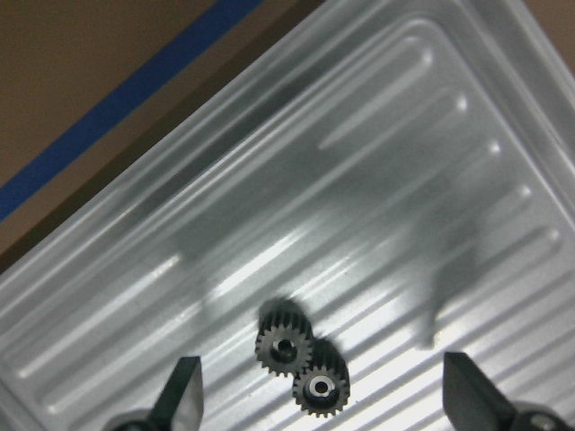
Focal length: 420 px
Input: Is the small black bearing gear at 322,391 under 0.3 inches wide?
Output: No.
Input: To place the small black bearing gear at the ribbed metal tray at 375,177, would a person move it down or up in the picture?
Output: up
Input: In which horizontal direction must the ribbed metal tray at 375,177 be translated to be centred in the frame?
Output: left
